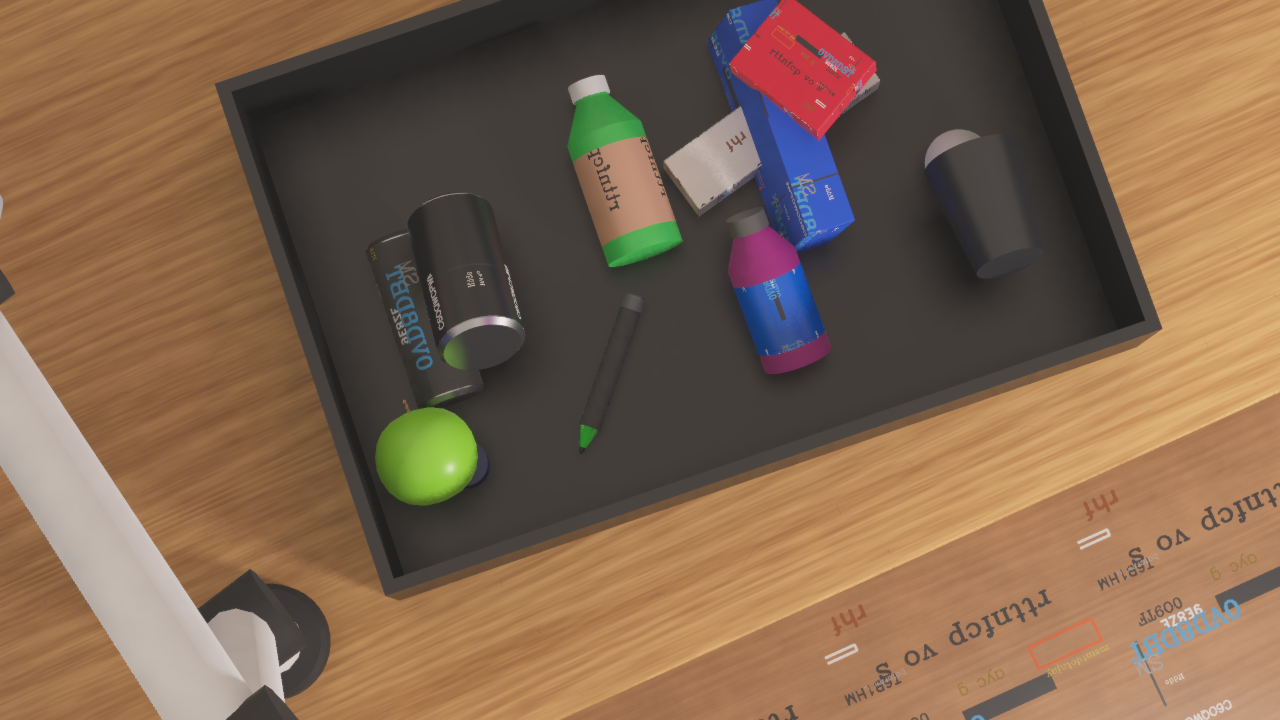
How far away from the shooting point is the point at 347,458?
7.115 feet

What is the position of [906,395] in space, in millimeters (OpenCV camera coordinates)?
(205, 27, 2288)

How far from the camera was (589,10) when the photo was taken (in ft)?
7.621

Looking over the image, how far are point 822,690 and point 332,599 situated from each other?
2.450 ft

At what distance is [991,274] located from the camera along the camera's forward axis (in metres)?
2.207

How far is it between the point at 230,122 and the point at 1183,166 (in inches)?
28.90

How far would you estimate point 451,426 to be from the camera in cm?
219.4

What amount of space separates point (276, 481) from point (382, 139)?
0.912ft

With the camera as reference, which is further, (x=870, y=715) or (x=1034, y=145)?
(x=870, y=715)

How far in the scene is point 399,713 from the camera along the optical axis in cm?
226.8

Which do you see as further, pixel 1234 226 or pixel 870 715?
pixel 870 715

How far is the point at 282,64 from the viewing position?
7.221 ft

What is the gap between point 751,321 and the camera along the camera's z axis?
224.4cm

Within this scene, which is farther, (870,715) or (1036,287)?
(870,715)

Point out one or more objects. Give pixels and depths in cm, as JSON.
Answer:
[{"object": "can", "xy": [465, 281], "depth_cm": 216.9}]

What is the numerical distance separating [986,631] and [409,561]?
2.646 ft

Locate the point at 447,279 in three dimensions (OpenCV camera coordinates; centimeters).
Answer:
(-14.1, -5.9, 217.4)

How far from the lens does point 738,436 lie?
2286 mm
